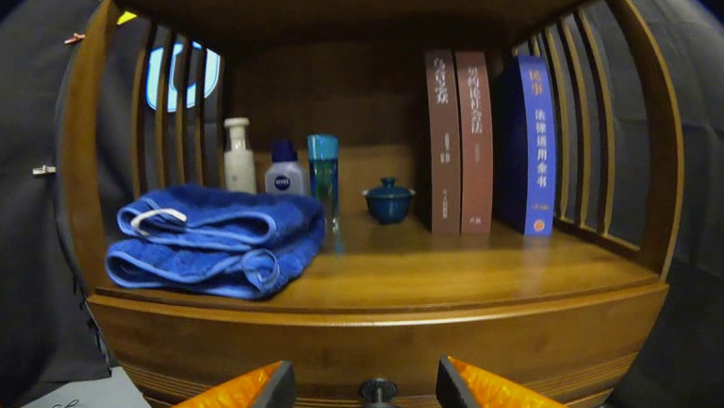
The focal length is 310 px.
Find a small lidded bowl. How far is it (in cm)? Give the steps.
Position in the image: (387, 201)
Opposite edges: (369, 189), (407, 214)
Span in the image = √((407 - 369)² + (214 - 189)²) = 45 px
Actual span ≈ 6.3 cm
Distance from the camera = focal length · actual span / span in the image = 310 · 6.3 / 45 = 43.4 cm
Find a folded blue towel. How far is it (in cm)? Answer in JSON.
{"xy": [215, 238], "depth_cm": 21.8}
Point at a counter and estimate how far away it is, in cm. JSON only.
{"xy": [470, 273], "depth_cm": 24.2}
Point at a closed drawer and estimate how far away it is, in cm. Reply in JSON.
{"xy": [376, 347], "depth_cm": 18.9}
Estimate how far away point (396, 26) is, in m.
0.38
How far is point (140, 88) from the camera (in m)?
0.24
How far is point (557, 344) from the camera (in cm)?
18.6
